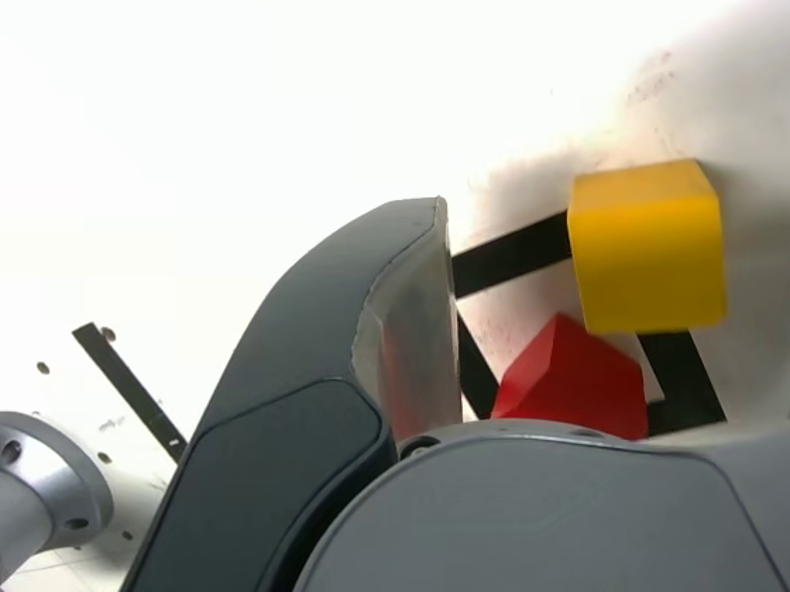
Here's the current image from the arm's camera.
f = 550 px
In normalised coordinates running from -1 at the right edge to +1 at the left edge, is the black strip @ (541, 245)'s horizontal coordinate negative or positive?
negative
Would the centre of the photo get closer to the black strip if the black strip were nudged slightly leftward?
yes
